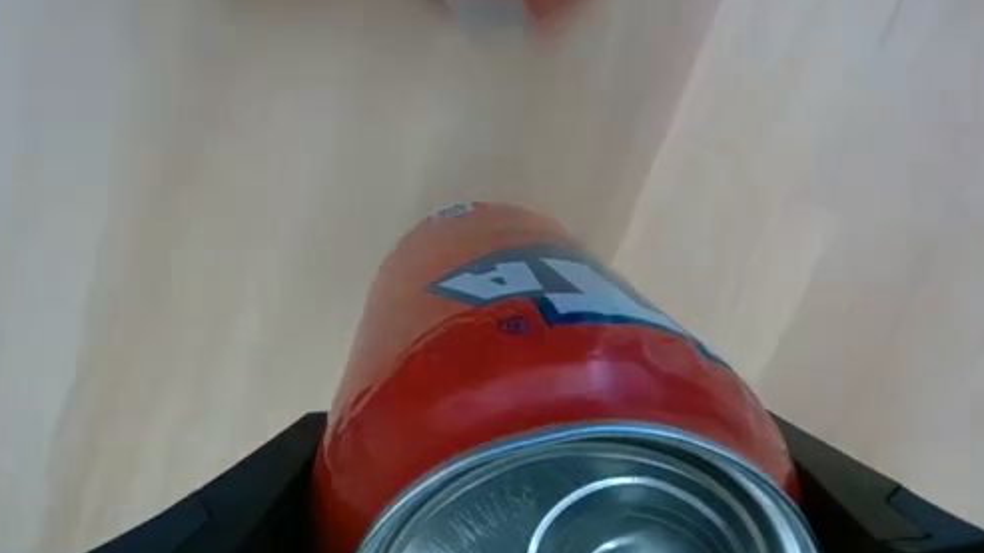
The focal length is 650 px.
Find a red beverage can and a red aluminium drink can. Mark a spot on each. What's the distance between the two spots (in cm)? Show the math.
Red beverage can: pixel (531, 390), depth ~ 6.7 cm
Red aluminium drink can: pixel (513, 344), depth ~ 7.2 cm
Gap in the image plane ~ 0.5 cm
Depth gap = 7.2 - 6.7 = 0.5 cm
Distance = sqrt(gap in the image plane**2 + depth gap**2) = sqrt(0.5**2 + 0.5**2) = 0.7 cm
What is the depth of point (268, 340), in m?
0.356
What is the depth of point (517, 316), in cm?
7.8
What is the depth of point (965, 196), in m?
0.299
